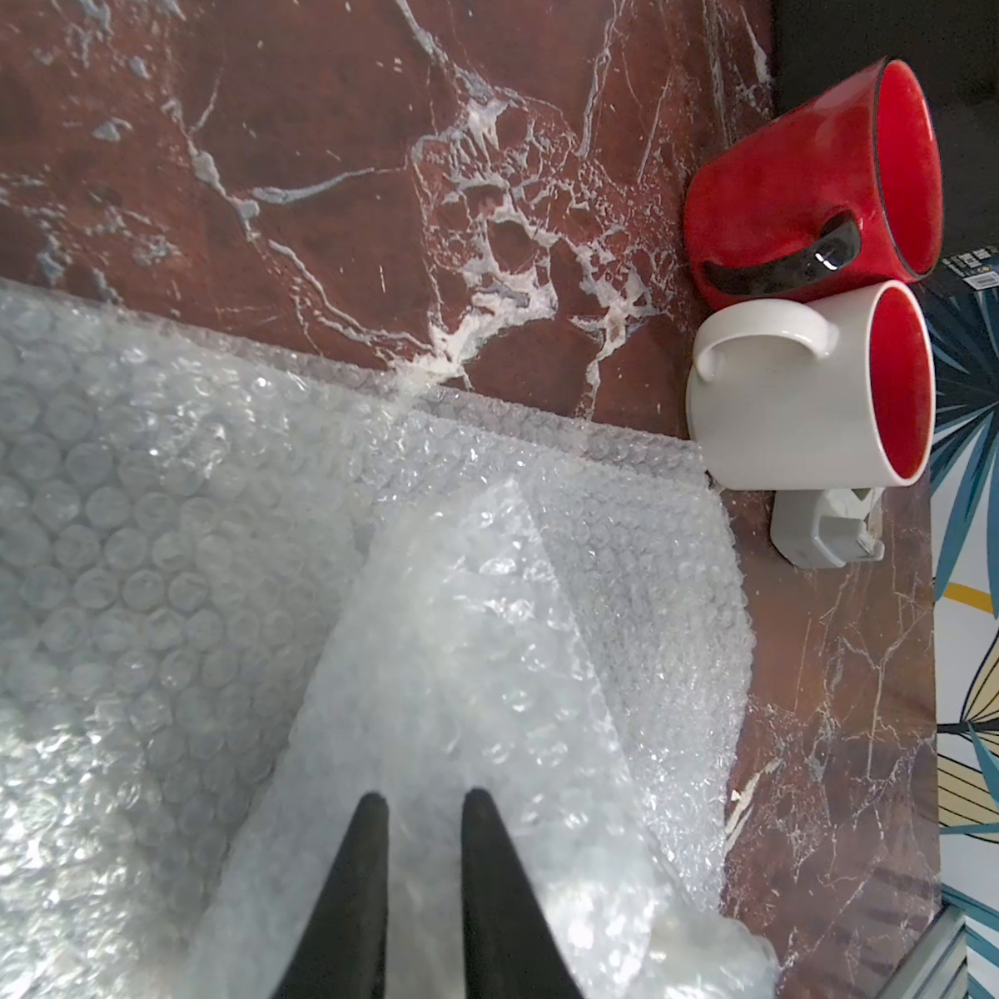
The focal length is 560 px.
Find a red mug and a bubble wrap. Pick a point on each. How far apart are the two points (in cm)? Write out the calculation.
Red mug: at (816, 210), depth ~ 23.8 cm
Bubble wrap: at (5, 518), depth ~ 13.3 cm
Offset in the image plane ~ 29.3 cm
Depth offset = 23.8 - 13.3 = 10.5 cm
Straight-line distance = sqrt(offset in the image plane**2 + depth offset**2) = sqrt(29.3**2 + 10.5**2) = 31.1 cm
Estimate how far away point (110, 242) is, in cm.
14.7
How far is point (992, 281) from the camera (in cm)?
47.7
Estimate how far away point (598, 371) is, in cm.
25.7
